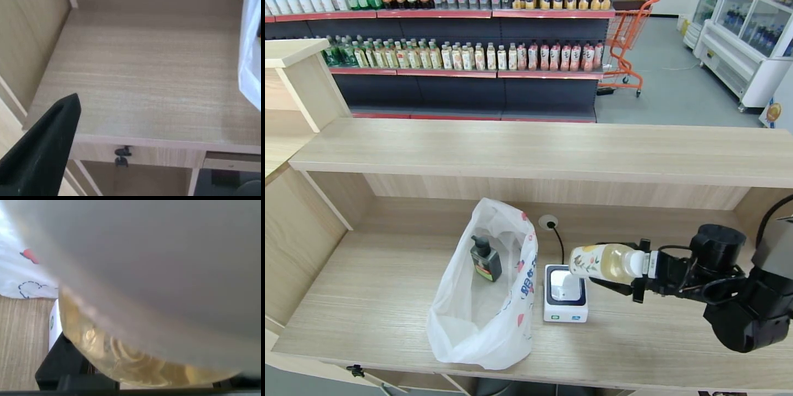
Query: Let me know the depth of the surface at <83, 164>.
Result: 66.5 cm
Query: camera to the surface at <208, 141> distance pls
Result: 43.6 cm
Query: In terms of distance from the camera, by what margin does the surface at <59, 11> exceed the surface at <84, 128>?
Result: 15.3 cm
Query: Tell me how far into the scene the surface at <139, 103> sits, measured from the camera.
Result: 49.0 cm
Query: camera distance: the surface at <9, 40> less than the surface at <3, 170>?
Result: no
Query: Straight-line distance, the surface at <9, 40> to the surface at <59, 11>?
Result: 17.6 cm
